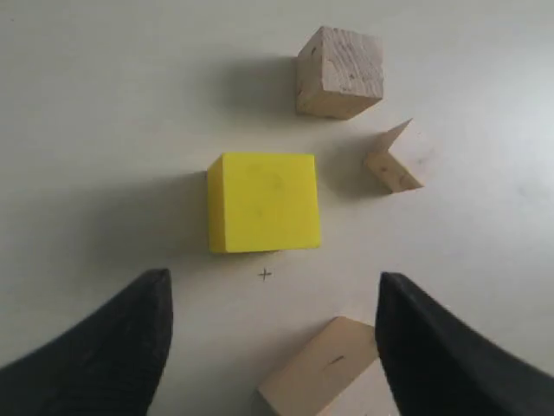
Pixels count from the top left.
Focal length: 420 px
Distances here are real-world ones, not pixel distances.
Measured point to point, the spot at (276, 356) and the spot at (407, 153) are 0.177 m apart.
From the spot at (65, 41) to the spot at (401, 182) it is 0.263 m.
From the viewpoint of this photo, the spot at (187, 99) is 0.314 m away.
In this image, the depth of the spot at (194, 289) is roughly 0.294 m.
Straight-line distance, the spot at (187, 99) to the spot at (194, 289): 0.137 m.
